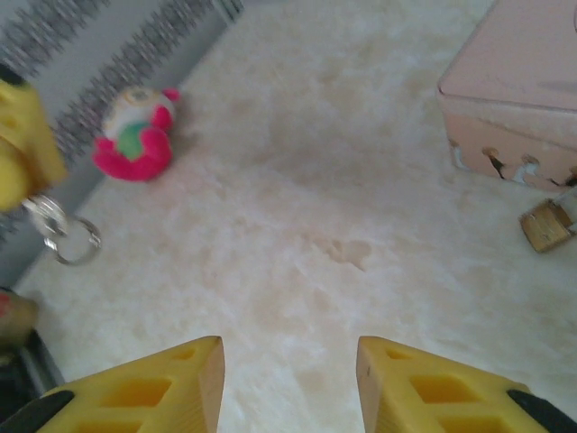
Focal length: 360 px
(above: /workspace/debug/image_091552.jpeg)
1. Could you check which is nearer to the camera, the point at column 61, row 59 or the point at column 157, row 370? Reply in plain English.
The point at column 157, row 370, it seems.
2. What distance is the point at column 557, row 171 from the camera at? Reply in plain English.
248 mm, roughly.
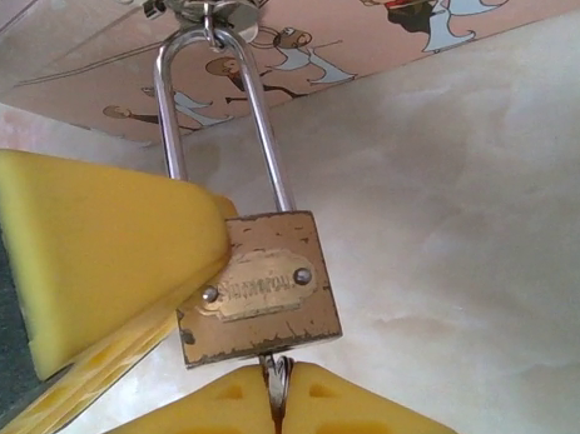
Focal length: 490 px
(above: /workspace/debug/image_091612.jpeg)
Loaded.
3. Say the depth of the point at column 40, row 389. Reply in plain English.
64 mm.
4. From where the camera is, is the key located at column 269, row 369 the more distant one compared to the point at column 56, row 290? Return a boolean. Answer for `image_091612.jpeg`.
True
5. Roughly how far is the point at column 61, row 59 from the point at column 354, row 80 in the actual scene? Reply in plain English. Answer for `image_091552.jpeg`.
Looks like 507 mm.
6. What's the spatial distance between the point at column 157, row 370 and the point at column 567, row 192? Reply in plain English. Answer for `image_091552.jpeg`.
The distance is about 303 mm.
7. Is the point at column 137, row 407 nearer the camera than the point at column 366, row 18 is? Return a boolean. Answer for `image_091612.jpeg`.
False
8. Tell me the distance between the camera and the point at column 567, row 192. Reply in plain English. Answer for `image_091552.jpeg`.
That's 259 mm.
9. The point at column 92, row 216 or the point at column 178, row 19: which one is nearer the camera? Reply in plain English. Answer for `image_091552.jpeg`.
Closer: the point at column 92, row 216
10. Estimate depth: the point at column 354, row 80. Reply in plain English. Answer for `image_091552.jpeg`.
Looks like 454 mm.
